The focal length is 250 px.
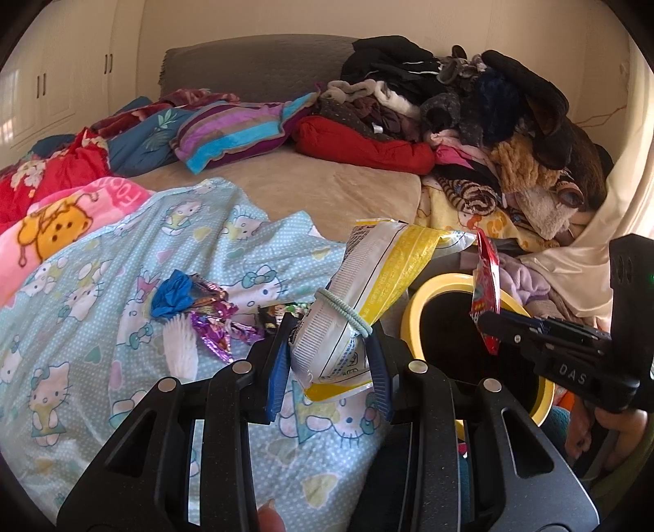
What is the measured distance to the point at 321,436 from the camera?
0.628 feet

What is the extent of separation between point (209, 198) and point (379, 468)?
553 millimetres

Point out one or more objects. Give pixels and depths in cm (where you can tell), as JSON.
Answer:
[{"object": "red wrapper", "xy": [486, 286], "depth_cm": 17.1}, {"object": "bin", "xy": [413, 315], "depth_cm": 27.9}, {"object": "blue scrap", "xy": [174, 293], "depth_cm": 25.4}, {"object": "light blue cat-print sheet", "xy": [102, 319]}]

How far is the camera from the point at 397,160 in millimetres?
784

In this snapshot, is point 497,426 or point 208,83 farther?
point 208,83

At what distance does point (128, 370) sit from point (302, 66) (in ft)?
5.233

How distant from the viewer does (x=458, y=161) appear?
2.538 ft

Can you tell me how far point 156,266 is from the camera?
1.019 ft

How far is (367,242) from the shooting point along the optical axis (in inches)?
4.20

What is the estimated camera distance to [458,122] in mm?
706

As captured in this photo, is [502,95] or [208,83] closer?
[502,95]

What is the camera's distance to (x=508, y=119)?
0.601 m

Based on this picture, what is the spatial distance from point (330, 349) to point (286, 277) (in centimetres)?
25.7

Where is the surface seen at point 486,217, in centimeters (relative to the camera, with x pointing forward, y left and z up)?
(77.3, -58.0, 15.6)

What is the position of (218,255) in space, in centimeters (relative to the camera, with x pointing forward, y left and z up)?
(33.9, 15.6, 0.8)

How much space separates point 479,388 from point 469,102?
3.291ft

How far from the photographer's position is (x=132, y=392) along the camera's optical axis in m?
0.177
